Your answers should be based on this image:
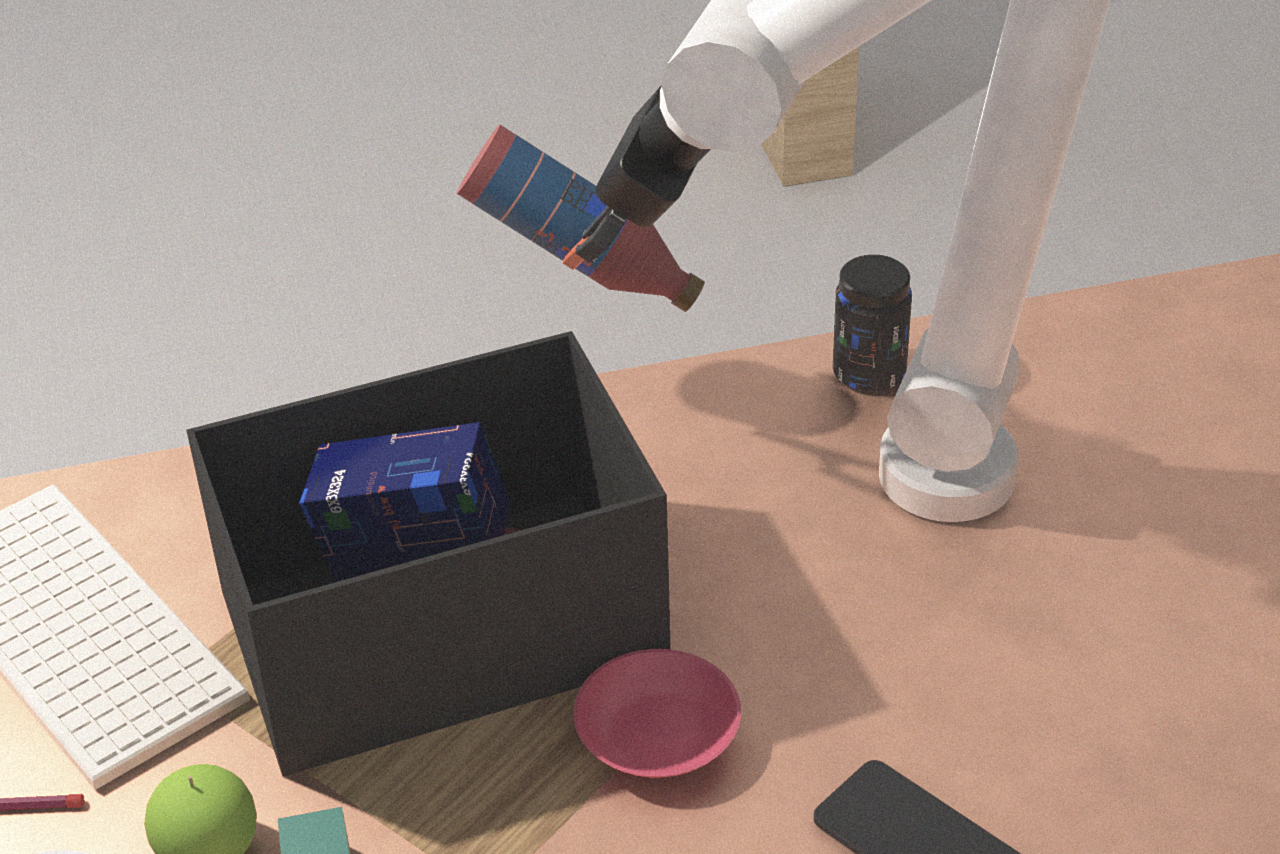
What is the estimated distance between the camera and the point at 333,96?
155.79 inches

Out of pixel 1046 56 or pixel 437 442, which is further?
pixel 437 442

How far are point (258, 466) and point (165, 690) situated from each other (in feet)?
0.587

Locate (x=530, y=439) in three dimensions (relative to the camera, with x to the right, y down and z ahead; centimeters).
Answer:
(-8.7, 1.0, 168.5)

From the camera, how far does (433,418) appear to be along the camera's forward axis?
1635 mm

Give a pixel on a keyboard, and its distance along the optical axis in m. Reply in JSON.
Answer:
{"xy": [98, 644], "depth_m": 1.611}

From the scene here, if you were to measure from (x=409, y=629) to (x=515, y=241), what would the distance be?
2.162 meters

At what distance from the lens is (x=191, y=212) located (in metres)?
3.688

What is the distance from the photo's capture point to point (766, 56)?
1.410 meters

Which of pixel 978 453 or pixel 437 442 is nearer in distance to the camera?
pixel 437 442

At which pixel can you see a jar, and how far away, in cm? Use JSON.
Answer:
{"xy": [872, 323], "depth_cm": 177.9}

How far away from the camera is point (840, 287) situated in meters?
1.787

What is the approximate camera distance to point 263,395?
3311mm

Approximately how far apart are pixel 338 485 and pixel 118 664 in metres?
0.226

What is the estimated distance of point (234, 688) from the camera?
1.578m

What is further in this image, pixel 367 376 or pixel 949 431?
pixel 367 376

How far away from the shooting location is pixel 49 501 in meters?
1.733

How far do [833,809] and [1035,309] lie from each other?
2.002ft

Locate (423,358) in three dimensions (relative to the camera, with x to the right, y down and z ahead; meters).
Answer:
(-0.342, -0.108, 3.369)
